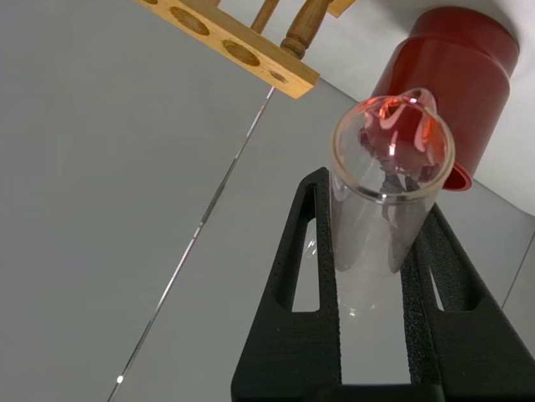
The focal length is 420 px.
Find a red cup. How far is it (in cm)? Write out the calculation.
Position in the image: (453, 59)
Endpoints: (385, 68), (499, 116)
Apparent span = sqrt((499 - 385)^2 + (116 - 68)^2) = 124 px
True span: about 7.6 cm
Distance = focal length * true span / apparent span = 420 * 7.6 / 124 = 25.7 cm
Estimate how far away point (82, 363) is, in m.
0.411
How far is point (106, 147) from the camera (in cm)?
39.1
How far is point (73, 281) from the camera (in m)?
0.398
